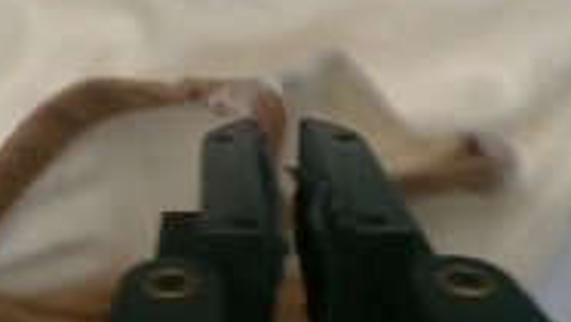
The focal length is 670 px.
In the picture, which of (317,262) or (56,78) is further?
(56,78)

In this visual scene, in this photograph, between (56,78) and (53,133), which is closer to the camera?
(53,133)

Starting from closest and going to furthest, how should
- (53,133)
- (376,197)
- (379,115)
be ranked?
(376,197) → (53,133) → (379,115)

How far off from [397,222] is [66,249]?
0.209 feet

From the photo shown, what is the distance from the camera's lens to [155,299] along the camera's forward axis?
0.216 feet

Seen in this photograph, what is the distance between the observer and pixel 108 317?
6.3cm

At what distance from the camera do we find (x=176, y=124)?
13.6 centimetres

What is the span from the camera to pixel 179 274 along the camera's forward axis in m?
0.070

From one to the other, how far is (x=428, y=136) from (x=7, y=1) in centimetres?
11.2

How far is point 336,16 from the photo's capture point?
6.93 inches

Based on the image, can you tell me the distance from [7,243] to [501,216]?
3.85 inches

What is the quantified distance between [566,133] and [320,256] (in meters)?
0.102

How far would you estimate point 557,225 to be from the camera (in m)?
0.152

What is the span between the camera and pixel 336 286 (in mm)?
78

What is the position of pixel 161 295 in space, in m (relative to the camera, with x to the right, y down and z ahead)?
(-0.012, 0.013, 0.066)

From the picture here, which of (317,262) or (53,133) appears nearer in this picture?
(317,262)

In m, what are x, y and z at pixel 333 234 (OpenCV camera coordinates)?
(0.005, 0.009, 0.080)

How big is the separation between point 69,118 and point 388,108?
0.074 metres

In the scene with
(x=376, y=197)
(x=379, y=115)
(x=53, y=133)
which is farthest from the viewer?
(x=379, y=115)

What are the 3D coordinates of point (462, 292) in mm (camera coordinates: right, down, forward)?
(18, 13, 70)

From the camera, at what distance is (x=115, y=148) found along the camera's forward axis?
0.425ft

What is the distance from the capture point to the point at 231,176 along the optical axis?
0.089 meters

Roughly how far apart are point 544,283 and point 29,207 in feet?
0.345
